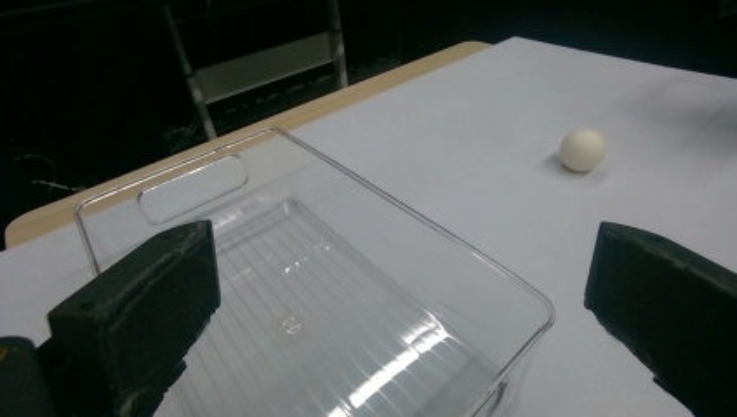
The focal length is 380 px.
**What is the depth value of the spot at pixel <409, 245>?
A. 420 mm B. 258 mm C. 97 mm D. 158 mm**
B

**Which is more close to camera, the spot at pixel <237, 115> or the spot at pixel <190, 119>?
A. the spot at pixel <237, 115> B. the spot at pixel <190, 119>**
B

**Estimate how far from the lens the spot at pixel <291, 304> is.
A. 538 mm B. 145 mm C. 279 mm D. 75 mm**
C

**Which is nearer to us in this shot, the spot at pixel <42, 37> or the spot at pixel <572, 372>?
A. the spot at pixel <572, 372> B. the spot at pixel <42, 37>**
A

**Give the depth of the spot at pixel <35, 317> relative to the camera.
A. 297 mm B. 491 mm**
A

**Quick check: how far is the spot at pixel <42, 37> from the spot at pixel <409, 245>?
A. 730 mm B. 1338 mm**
B

